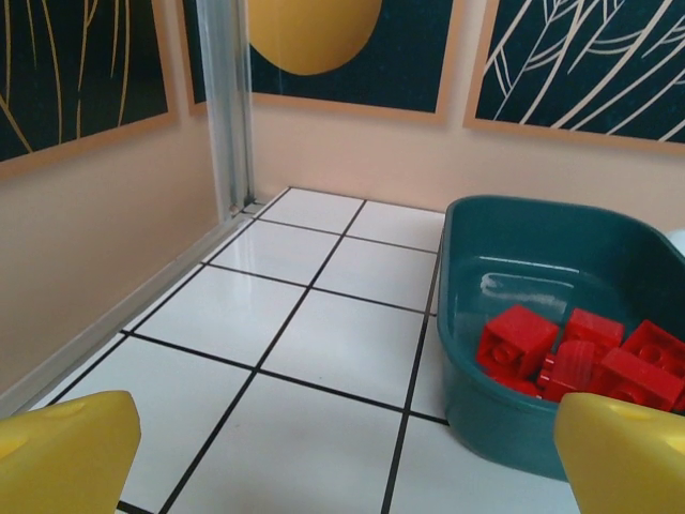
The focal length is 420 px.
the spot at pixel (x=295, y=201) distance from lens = 506 mm.
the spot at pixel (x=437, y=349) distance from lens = 301 mm.
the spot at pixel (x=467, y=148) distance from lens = 458 mm.
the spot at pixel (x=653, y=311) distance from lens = 308 mm.
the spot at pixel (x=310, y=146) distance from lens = 510 mm.
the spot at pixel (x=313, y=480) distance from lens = 214 mm.
